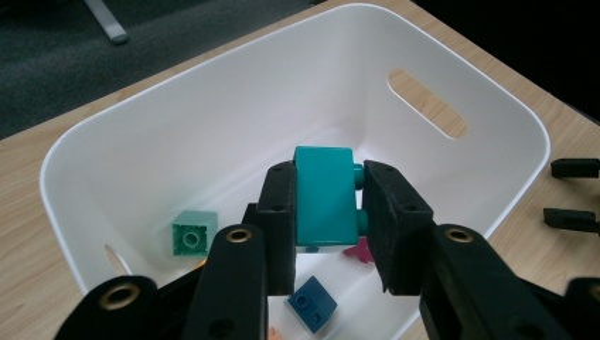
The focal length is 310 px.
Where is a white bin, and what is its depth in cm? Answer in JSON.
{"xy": [171, 153], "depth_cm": 22.7}
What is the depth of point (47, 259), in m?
0.265
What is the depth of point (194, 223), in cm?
25.8
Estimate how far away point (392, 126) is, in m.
0.300
